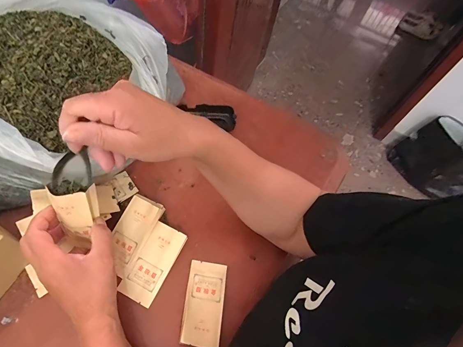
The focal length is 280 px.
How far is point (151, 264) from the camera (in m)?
0.39
